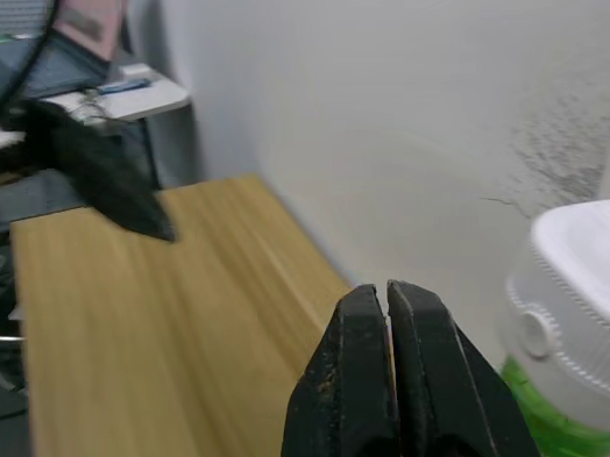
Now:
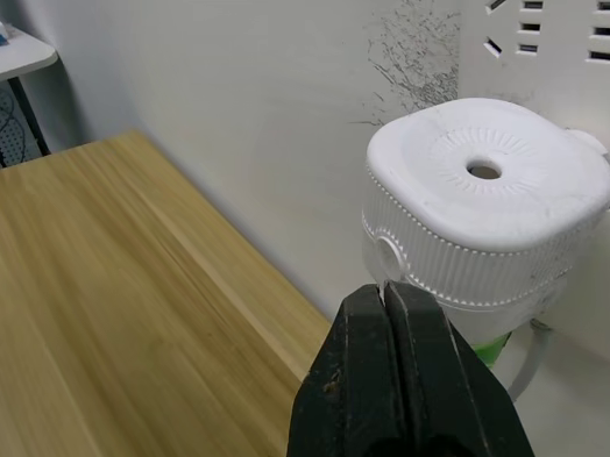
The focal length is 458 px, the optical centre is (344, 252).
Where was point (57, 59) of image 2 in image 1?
[189, 102]
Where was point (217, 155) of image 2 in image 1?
[329, 205]
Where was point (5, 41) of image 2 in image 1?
[149, 83]
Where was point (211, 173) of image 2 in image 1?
[319, 221]
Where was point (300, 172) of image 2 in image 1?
[413, 233]
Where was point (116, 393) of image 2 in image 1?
[218, 414]
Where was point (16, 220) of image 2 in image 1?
[146, 241]
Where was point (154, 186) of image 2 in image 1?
[264, 226]
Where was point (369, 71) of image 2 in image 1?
[503, 153]
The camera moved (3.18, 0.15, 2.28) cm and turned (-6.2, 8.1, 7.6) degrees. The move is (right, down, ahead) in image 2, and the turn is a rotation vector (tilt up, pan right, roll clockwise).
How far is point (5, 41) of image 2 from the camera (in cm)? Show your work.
In image 1: (149, 83)
Lens distortion: too large to triangulate
Depth ≈ 85.0 cm
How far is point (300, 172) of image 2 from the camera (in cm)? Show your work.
In image 1: (413, 233)
Lens distortion: small
Corrected for the turn = (413, 233) rotated by (6.2, -8.1, -7.6) degrees = (342, 179)
Parallax in x = 342 - 300 = 42 px
Pixels from centre = 342 - 344 = -2 px
Depth = (focal length × move right - pixels from centre × move ahead) / parallax = (458 × 3.18 - (-2) × 2.28) / 42 = (1456.44 - (-4.56)) / 42 = 1461 / 42 = 34.8 cm
